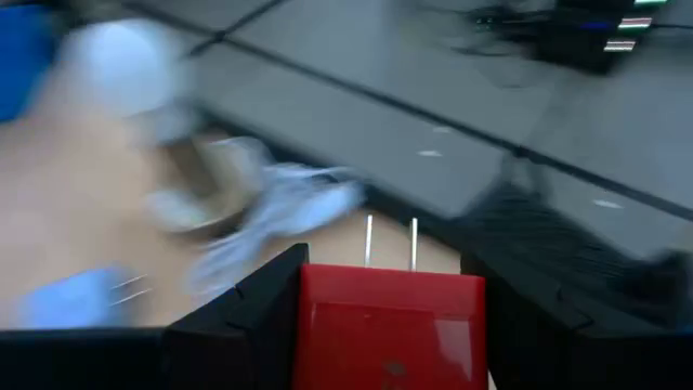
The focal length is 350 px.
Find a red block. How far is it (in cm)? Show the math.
Location: (393, 323)
Edges: (299, 327), (484, 327)
Size in pixels = 484 - 299 = 185 px
True size ~ 4.2 cm
Depth = focal length * true size / size in pixels = 350 * 4.2 / 185 = 7.9 cm
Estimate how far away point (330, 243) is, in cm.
29.0
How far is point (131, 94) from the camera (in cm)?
20.1
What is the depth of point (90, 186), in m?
0.32
